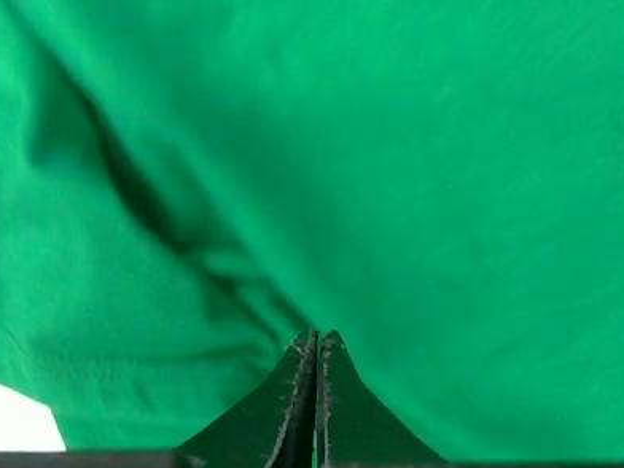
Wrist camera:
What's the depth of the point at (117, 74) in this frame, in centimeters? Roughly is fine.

19 cm.

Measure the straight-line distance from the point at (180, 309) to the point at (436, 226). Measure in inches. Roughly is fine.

3 in.

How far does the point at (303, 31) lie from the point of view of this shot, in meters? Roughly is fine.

0.18 m.

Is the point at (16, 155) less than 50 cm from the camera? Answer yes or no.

Yes.

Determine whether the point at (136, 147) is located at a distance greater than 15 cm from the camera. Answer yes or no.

Yes.

